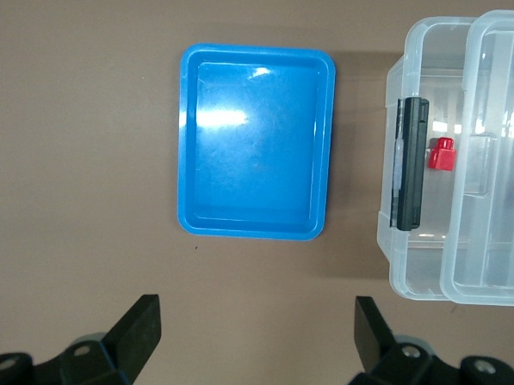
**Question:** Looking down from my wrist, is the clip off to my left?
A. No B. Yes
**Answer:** A. No

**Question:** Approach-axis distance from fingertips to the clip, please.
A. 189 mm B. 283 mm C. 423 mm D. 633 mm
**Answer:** B. 283 mm

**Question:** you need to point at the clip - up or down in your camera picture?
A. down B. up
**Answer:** B. up

